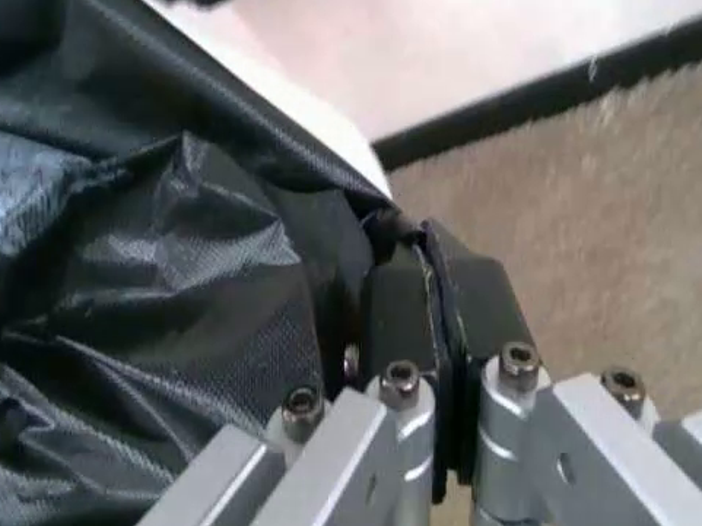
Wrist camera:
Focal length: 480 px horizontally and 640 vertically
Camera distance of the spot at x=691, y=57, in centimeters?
~51.0 centimeters.
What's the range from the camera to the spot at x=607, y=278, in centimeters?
~49.9 centimeters.
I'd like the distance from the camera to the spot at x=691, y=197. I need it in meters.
~0.479 meters.
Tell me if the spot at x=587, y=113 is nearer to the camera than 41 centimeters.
Nope.
